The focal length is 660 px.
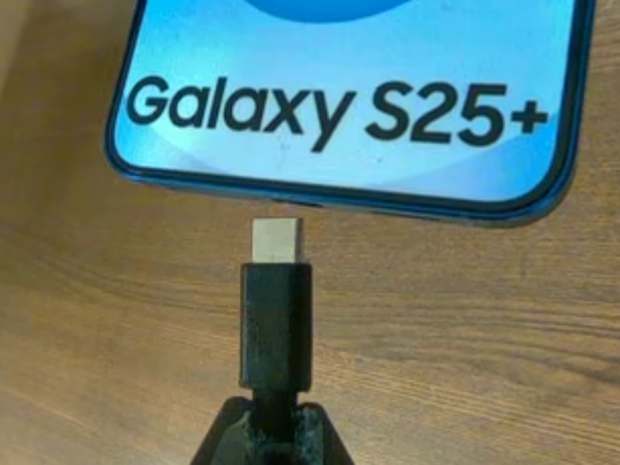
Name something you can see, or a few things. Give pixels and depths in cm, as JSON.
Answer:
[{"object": "charger", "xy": [275, 316], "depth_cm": 9.5}, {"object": "phone", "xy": [364, 3], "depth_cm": 9.8}]

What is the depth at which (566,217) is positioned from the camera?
1.122 ft

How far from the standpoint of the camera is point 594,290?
1.064ft

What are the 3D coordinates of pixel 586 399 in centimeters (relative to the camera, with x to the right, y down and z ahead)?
(12.8, 7.7, 31.4)

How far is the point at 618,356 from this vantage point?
0.310 m

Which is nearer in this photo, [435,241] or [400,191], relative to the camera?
[400,191]

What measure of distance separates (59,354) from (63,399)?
0.043 m

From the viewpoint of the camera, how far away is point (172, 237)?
0.538m

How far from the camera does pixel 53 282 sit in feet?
2.078

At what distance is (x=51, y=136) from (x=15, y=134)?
0.097 metres

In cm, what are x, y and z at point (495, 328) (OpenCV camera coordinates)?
(9.7, 5.0, 34.9)

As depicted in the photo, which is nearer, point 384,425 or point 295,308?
point 295,308

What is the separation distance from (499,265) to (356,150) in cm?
28.2

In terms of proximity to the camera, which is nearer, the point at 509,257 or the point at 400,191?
the point at 400,191

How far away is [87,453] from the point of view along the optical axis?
0.529m

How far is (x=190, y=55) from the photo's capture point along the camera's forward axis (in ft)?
0.357

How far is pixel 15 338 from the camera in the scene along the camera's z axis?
0.650m

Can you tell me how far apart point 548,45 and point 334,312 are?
0.338m
